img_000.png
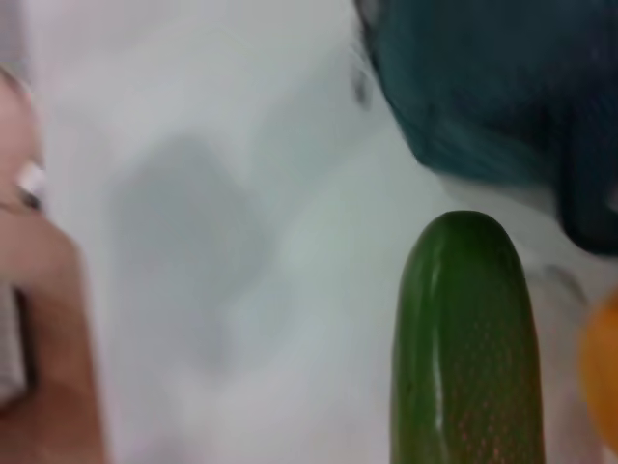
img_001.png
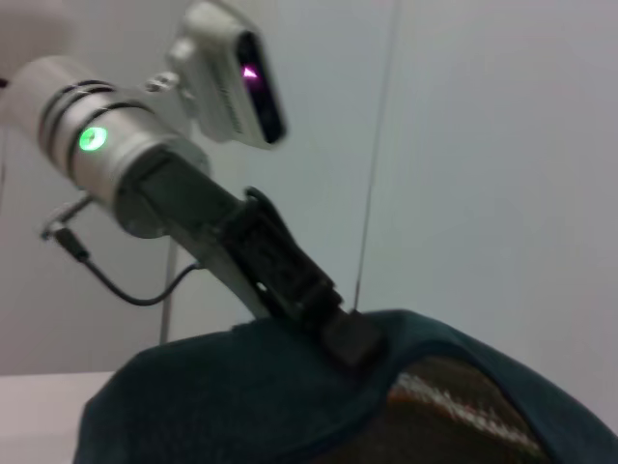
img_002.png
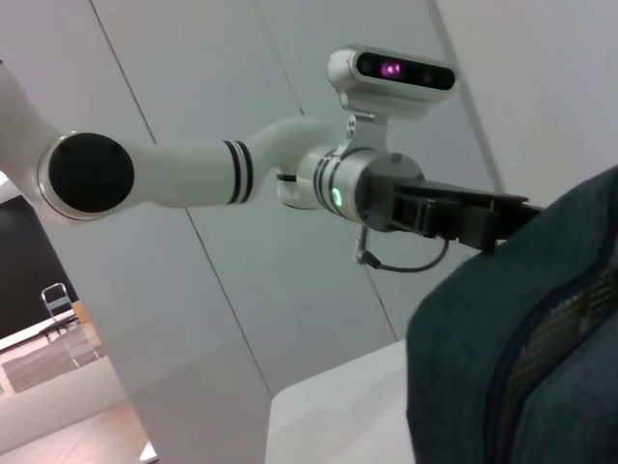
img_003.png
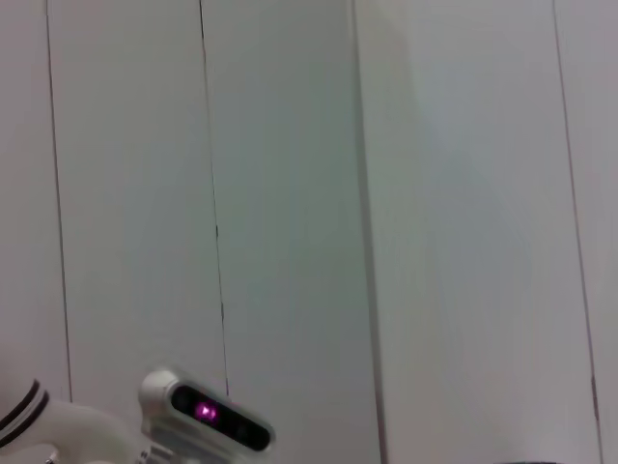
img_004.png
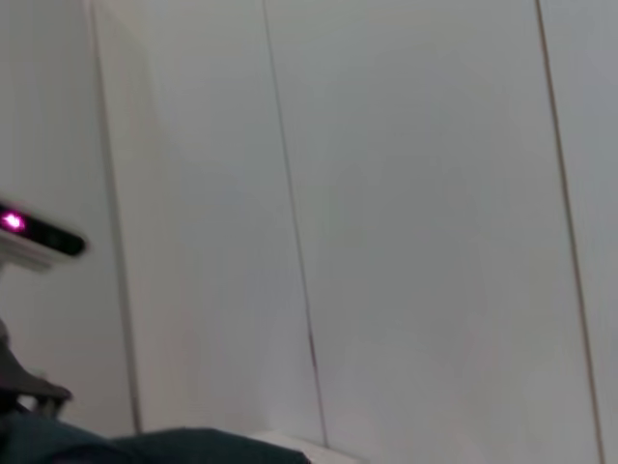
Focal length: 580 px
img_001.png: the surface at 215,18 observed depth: 35.0 cm
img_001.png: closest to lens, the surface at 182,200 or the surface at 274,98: The surface at 182,200
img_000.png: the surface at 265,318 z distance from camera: 32.6 cm
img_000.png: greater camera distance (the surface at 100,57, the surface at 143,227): The surface at 100,57
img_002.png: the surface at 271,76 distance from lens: 154.4 cm
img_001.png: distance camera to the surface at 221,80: 36.3 cm
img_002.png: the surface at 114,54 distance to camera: 155.4 cm
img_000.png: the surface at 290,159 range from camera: 35.5 cm
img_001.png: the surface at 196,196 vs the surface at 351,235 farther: The surface at 351,235
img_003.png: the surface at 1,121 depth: 123.5 cm
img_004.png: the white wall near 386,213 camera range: 59.5 cm
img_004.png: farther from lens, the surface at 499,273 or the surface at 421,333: The surface at 421,333
